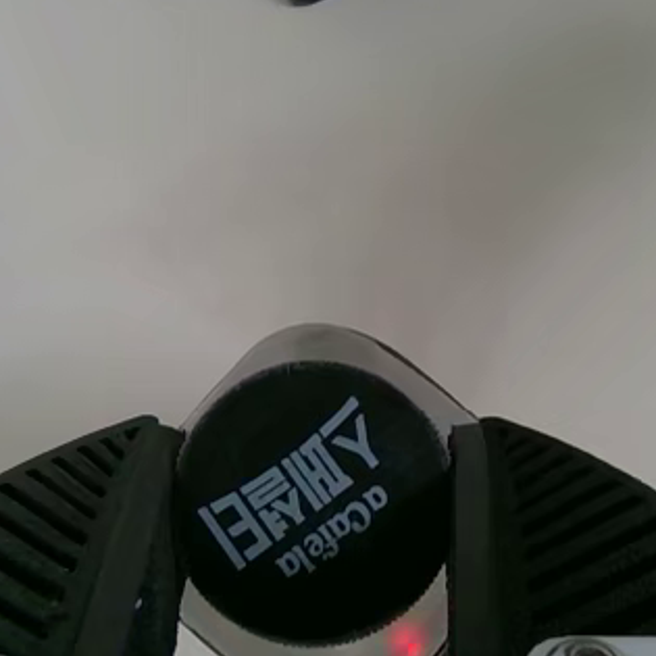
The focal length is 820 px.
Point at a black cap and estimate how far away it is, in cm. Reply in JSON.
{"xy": [313, 471], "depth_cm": 11.3}
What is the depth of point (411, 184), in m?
0.37
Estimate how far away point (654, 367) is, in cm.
34.9
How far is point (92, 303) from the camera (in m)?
0.34
